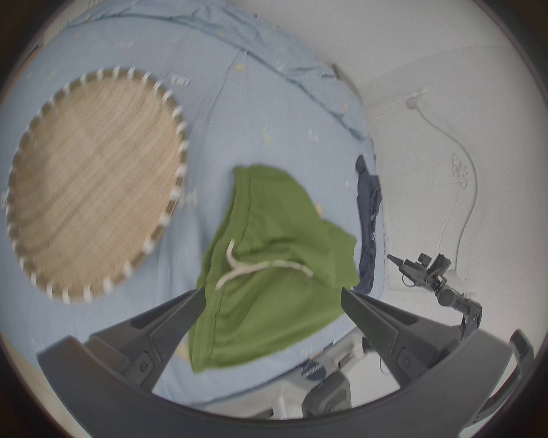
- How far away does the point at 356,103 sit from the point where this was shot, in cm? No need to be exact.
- The camera is 64 cm from the point at 356,103.
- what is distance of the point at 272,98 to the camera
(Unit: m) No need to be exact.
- 0.34 m, roughly.
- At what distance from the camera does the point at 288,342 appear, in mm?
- It's about 259 mm away.
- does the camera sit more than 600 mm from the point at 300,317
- nope
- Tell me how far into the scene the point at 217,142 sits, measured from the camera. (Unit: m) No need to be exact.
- Approximately 0.24 m.
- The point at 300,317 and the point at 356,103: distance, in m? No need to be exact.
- The distance is about 1.03 m.
